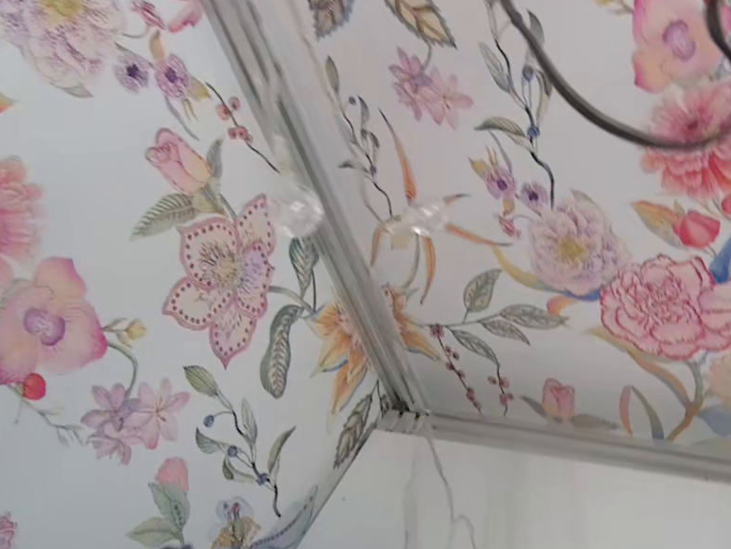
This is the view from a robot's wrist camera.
d_depth(the spot at [516, 434], the spot at [531, 115])	24.0 cm
viewer distance to the spot at [634, 138]	53.9 cm
range to the spot at [453, 396]	92.4 cm
